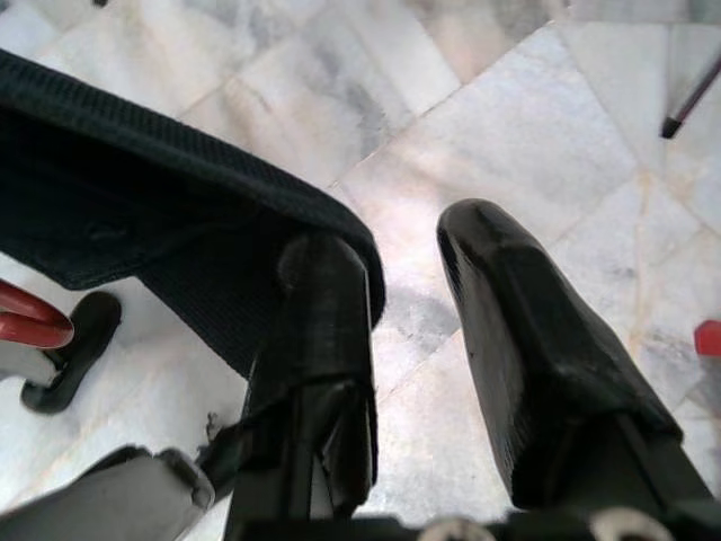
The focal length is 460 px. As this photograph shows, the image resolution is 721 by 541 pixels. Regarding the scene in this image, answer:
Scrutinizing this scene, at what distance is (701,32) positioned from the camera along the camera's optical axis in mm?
897

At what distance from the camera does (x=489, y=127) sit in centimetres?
82.2

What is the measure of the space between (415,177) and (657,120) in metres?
0.471

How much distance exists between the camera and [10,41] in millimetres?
832

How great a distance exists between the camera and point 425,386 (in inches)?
28.05

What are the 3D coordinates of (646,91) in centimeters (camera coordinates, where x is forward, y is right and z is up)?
(85.7, 52.8, 32.4)

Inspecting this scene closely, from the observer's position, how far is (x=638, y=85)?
86.0 centimetres

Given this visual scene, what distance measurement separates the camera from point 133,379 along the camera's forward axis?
678mm

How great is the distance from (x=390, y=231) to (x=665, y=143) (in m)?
0.535

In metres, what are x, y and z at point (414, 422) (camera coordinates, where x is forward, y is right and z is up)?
(0.699, 0.076, -0.241)

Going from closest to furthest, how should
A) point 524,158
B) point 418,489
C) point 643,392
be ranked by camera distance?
point 643,392 → point 418,489 → point 524,158

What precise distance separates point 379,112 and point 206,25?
1.202ft

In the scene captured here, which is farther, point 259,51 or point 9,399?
point 259,51

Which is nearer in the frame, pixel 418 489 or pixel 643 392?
pixel 643 392

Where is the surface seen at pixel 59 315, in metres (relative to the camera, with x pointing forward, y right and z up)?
(0.135, -0.091, -0.015)

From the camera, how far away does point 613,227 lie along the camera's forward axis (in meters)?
0.791

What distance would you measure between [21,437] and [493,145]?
88.2cm

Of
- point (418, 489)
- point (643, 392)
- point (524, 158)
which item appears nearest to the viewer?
point (643, 392)

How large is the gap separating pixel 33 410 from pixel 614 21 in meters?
1.205

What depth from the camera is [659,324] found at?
0.760m

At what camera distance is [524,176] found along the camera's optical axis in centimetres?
80.3

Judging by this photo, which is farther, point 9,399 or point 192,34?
point 192,34

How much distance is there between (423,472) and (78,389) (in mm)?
530
